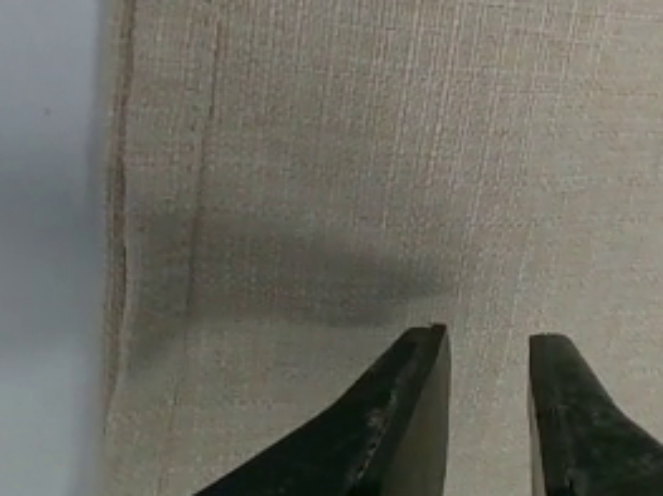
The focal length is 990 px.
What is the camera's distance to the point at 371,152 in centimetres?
15.3

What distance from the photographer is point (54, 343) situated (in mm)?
155

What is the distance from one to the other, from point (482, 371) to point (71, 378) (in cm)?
6.9

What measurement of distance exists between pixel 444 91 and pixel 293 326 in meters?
0.04

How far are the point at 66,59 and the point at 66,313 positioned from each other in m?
0.04

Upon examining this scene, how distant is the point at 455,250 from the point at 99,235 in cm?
5.6

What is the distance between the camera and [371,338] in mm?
170

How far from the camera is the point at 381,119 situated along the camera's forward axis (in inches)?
5.96

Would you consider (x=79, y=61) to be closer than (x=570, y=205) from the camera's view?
Yes

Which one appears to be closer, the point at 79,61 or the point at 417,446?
the point at 417,446

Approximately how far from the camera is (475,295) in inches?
6.73

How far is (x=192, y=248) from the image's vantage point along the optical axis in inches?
6.05

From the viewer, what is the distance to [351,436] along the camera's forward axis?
0.329 ft

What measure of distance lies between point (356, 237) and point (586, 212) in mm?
42

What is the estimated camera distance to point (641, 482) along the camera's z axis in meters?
0.08

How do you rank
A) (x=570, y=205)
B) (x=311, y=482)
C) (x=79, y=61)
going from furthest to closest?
(x=570, y=205)
(x=79, y=61)
(x=311, y=482)

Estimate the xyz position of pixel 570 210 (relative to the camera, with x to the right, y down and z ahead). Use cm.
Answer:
(4.2, -0.7, 16.8)

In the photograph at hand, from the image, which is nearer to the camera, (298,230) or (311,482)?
(311,482)

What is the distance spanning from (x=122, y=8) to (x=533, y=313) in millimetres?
87

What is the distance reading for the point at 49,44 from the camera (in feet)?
0.44

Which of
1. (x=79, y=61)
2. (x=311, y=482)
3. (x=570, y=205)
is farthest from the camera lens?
(x=570, y=205)

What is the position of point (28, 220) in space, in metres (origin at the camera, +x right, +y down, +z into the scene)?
(-0.041, -0.004, 0.145)

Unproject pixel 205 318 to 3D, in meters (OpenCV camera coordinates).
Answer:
(-0.019, 0.011, 0.160)
